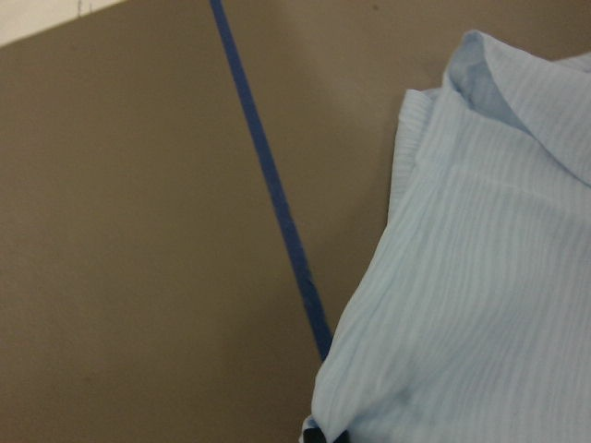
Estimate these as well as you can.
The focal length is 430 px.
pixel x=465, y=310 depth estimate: 0.22 metres
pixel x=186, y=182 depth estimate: 0.30 metres
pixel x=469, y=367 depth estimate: 0.22 metres
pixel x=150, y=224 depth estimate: 0.29 metres
